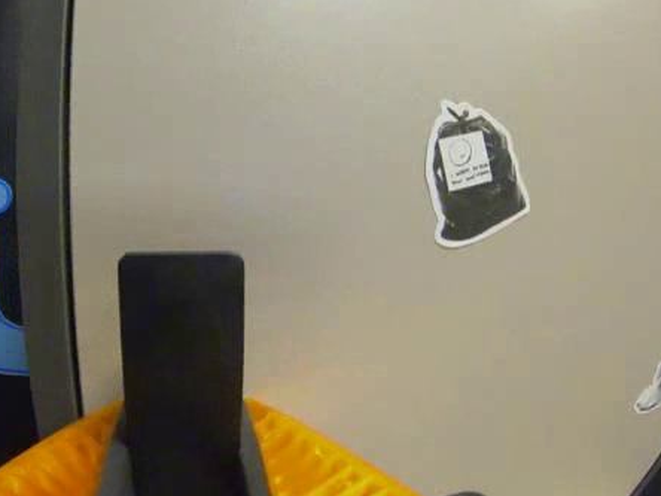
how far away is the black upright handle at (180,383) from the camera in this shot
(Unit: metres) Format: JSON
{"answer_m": 0.099}
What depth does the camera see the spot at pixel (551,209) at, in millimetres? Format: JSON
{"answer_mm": 168}
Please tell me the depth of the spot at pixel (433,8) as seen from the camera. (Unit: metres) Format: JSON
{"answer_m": 0.143}
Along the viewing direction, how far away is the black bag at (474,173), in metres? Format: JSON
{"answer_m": 0.154}
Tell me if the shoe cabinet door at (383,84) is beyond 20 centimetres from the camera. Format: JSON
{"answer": false}
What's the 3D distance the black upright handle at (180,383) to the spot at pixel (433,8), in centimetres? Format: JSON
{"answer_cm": 14.8}
